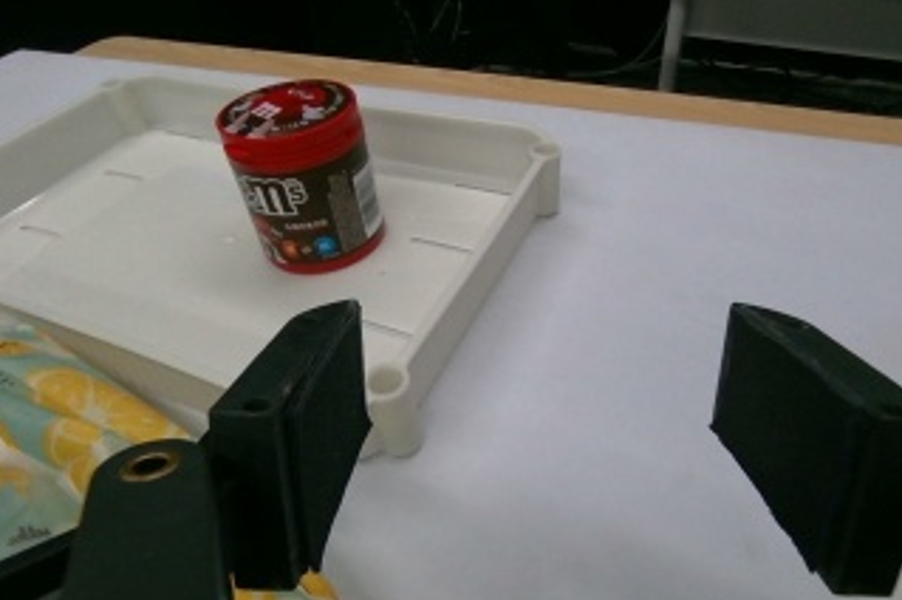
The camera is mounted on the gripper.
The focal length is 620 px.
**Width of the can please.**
about 2.3 inches

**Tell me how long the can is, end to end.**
about 3.5 inches

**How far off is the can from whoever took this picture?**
about 10.2 inches

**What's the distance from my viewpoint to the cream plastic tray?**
about 13.7 inches

